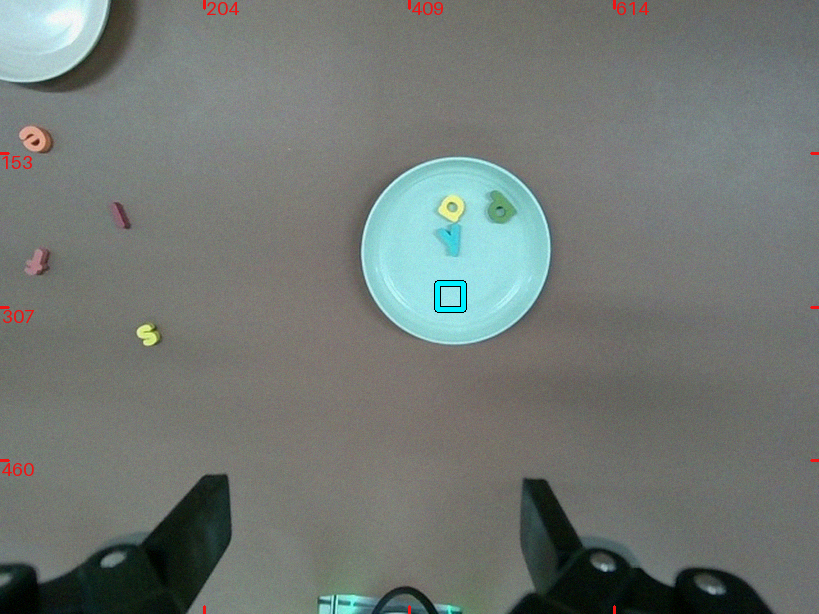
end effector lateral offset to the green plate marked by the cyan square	Right 5.6 centimeters
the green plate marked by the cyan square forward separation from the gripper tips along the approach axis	39.7 centimeters
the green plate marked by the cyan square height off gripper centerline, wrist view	Up 2.8 centimeters
